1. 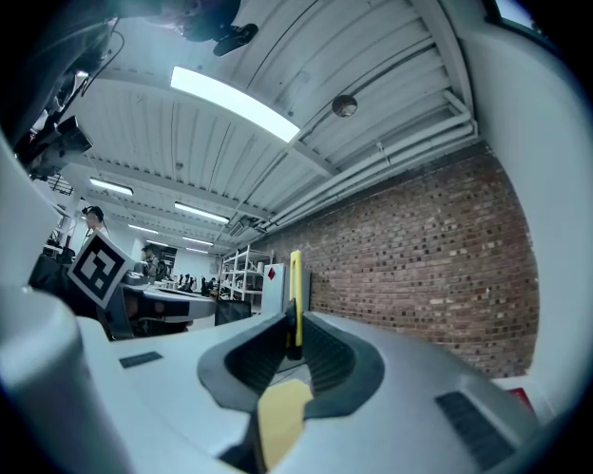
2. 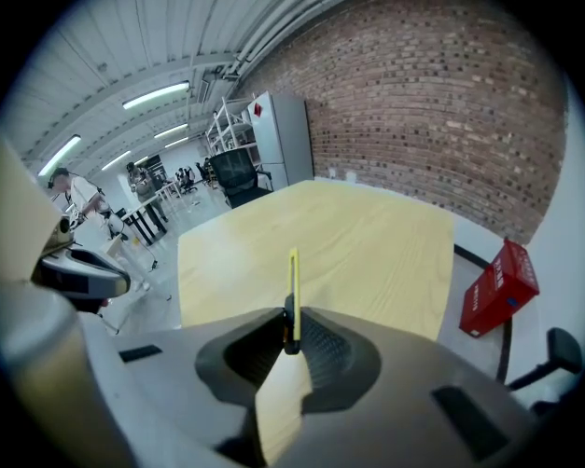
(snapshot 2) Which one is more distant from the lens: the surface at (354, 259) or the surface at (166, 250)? the surface at (166, 250)
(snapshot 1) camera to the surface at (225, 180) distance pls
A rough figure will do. 2.2 m
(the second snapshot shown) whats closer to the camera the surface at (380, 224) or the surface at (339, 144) the surface at (380, 224)
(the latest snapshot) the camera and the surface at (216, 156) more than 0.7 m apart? yes
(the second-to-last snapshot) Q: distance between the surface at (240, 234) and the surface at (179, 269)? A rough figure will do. 2.8 m
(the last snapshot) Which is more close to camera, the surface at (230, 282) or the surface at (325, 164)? the surface at (230, 282)
